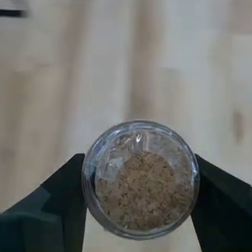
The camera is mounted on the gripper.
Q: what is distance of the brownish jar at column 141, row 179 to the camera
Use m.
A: 0.078
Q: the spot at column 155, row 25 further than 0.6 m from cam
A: no
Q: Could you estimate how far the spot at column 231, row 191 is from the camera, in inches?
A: 2.9
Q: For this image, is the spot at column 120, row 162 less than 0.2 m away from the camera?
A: yes
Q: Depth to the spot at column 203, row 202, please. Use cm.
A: 8.7
